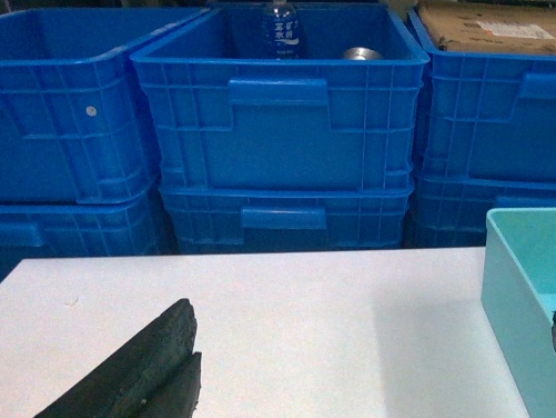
What's the distance from the claw tips to the blue box near (x=321, y=120), in mm? No need to be exact.
Answer:
410 millimeters
